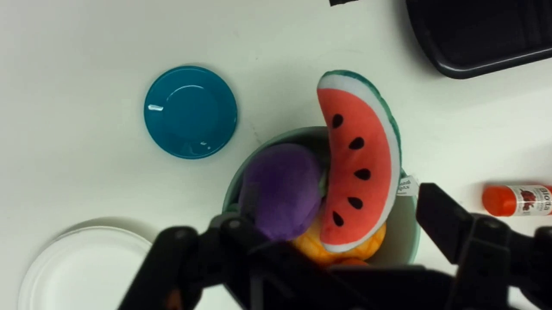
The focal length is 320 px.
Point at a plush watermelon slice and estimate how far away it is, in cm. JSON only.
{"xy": [365, 138], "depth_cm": 20.7}
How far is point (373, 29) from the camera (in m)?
0.345
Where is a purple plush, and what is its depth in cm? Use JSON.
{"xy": [280, 197], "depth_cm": 22.7}
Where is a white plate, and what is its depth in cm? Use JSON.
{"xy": [81, 272], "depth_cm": 35.0}
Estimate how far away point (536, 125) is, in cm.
35.1
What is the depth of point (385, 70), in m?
0.347
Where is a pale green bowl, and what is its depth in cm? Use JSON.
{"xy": [395, 253], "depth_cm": 28.4}
